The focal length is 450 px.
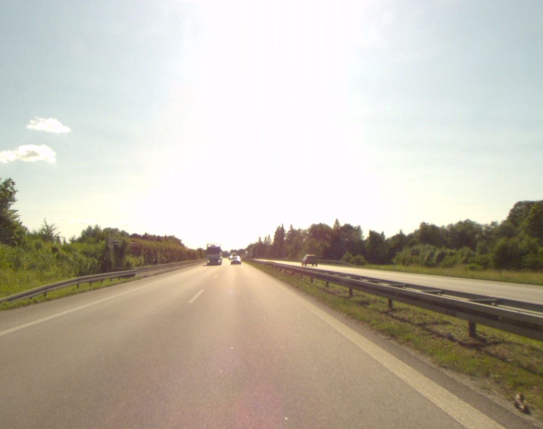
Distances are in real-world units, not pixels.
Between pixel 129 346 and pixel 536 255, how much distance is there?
7377 cm

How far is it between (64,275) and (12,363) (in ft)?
78.1

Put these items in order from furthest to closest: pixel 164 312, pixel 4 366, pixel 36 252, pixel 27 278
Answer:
1. pixel 36 252
2. pixel 27 278
3. pixel 164 312
4. pixel 4 366

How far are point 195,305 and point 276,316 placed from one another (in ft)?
13.9

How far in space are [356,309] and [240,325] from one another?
3.54 metres

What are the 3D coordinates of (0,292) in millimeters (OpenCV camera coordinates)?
(-12637, 3609, 19563)

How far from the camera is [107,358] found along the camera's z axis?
716 cm

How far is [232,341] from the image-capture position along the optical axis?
8.47 m

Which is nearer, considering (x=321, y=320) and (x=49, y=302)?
(x=321, y=320)

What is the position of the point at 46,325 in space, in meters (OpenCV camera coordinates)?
(-6.08, 2.96, 11.35)

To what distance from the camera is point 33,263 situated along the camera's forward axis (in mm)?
26022

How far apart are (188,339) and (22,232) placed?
26393 millimetres

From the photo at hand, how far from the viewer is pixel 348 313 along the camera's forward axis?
11801 mm

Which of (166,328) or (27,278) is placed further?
(27,278)

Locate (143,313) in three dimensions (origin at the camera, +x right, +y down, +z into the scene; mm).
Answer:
(-3949, 3002, 13046)

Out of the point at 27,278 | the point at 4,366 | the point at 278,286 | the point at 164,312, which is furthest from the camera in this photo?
the point at 27,278

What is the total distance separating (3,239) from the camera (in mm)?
27662

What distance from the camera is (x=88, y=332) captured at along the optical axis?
390 inches

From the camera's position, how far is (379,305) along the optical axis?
1311 cm

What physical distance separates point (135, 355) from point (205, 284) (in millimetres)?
17698

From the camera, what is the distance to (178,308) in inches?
551

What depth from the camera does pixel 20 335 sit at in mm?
9849

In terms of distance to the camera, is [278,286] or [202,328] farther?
[278,286]
